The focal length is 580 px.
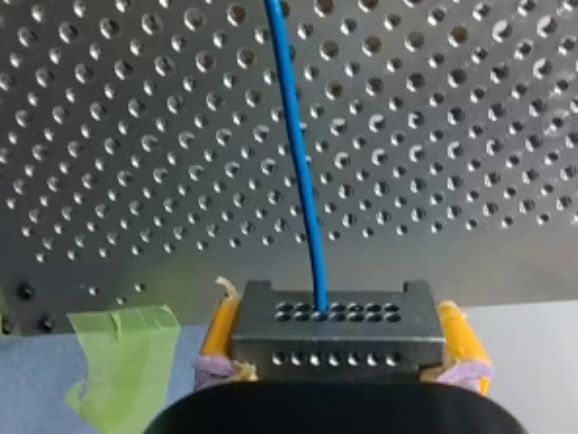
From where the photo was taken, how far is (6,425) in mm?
514

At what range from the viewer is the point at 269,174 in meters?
0.322

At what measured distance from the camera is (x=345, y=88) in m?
0.289

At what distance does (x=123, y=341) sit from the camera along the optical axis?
0.410m

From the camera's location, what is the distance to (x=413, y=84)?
287 mm

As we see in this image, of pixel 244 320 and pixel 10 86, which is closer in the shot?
pixel 244 320

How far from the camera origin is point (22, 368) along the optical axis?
49.1cm

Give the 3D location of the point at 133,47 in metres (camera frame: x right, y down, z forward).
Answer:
(-0.074, -0.080, 0.288)

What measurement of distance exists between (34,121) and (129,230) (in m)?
0.078

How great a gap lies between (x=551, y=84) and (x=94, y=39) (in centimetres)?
22.0

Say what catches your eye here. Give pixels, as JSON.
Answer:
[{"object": "blue cable", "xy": [296, 148]}]

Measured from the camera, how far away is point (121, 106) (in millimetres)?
305

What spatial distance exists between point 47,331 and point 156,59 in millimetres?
218

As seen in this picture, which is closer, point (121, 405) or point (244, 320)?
point (244, 320)

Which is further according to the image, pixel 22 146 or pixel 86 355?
pixel 86 355

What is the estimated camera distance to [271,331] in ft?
0.368

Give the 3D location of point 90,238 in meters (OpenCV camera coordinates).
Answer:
(-0.118, 0.013, 0.360)
